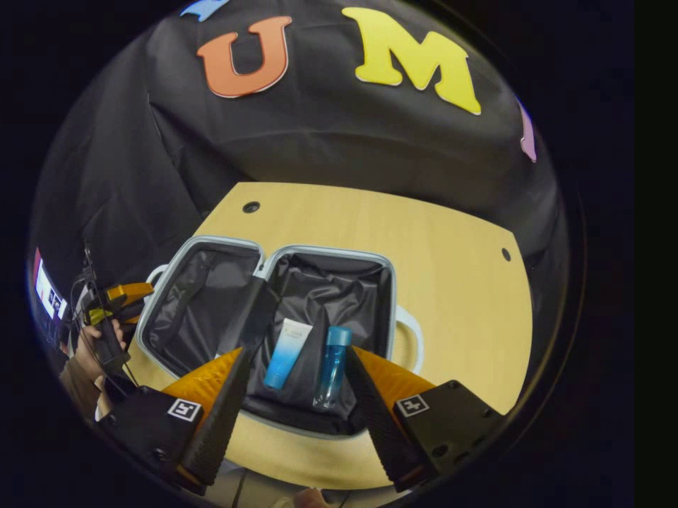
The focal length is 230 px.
Prompt: Could you estimate how far pixel (419, 190) is from the camera? I need it in metres.
Response: 0.659 m

Prompt: Please report the distance between the lens and pixel (469, 230). I need it in metres.
Response: 0.577 m

Prompt: What distance separates pixel (376, 223) from the camera? I need it in metres.
Response: 0.576 m

